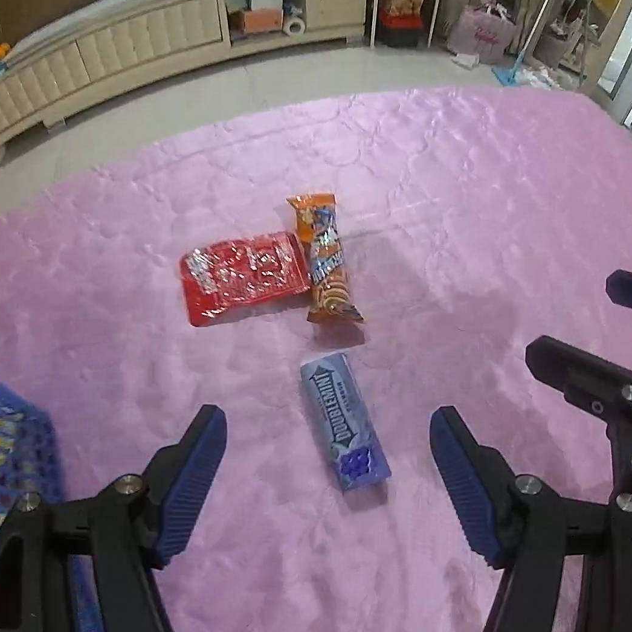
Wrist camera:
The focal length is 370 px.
Determine whether the blue-wrapped pack is narrower than 1.6 cm. True or false? Answer: False.
Report the depth value at the red packet seen at <231, 274>. Report lengths in cm. Answer: 25.1 cm.
Determine the distance from the red packet seen at <231, 274> to the pink cloth seen at <489, 211>. Report lengths in cm. Answer: 21.9 cm.
Which one is farther, camera-wise: the blue-wrapped pack or the pink cloth? Answer: The pink cloth.
